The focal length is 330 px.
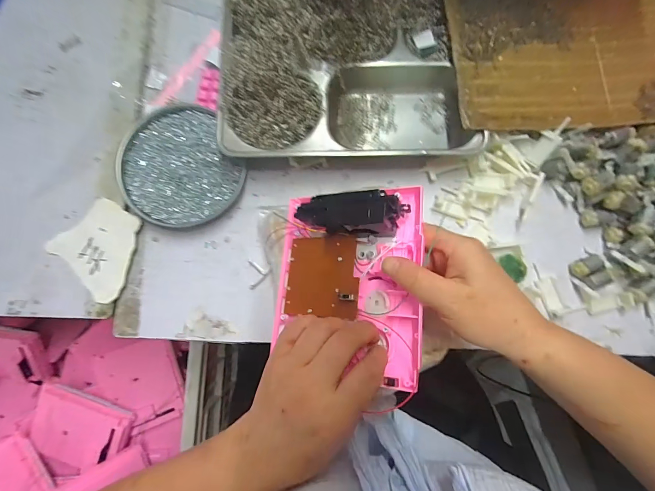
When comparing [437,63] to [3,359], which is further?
[3,359]

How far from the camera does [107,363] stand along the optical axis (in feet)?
1.99

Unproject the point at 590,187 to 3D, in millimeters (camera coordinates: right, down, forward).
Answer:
(277, -61, 343)

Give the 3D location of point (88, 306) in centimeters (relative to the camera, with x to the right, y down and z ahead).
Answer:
(-25.4, 6.4, 34.7)

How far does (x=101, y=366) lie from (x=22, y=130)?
0.43m

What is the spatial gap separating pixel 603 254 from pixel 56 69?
2.167ft

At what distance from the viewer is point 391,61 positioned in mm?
367

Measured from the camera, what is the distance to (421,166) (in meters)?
0.38

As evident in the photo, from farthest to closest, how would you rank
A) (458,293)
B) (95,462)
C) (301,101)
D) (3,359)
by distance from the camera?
(3,359)
(95,462)
(301,101)
(458,293)

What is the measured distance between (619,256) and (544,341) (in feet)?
0.66

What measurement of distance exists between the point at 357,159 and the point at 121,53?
0.31 meters

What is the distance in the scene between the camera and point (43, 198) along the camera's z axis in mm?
368

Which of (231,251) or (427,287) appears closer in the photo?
(427,287)

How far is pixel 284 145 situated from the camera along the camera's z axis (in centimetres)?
34.6

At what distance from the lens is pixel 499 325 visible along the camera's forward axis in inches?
8.75

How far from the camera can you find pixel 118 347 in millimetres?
616

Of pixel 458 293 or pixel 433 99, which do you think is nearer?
pixel 458 293

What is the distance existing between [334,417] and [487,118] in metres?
0.31

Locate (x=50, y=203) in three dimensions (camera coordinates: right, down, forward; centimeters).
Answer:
(-31.2, -4.7, 36.7)

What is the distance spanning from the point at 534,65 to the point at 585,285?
24.5cm

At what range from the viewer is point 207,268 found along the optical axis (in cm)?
36.1

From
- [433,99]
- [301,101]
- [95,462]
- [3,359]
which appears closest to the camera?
[301,101]

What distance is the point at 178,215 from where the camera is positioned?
14.09 inches
